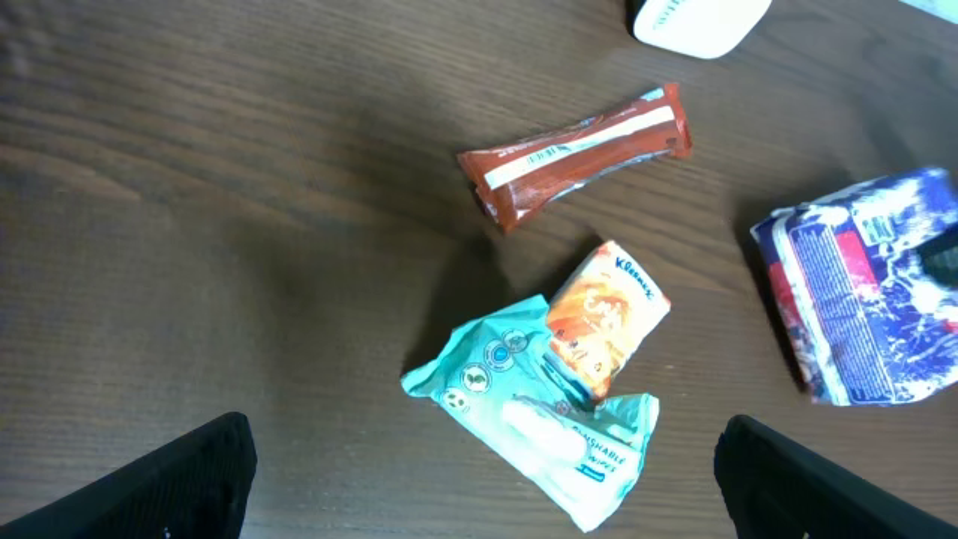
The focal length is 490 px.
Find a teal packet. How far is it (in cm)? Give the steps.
Position in the image: (574, 448)
Edge pixels: (455, 329), (640, 474)
Span in pixels = √((640 − 455)² + (474 − 329)²) = 235 px
Actual span ≈ 10.7 cm
Depth = focal length × actual span / span in pixels = 490 × 10.7 / 235 = 22.3 cm
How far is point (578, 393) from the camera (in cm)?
22.9
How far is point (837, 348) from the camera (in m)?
0.282
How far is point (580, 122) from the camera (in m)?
0.319
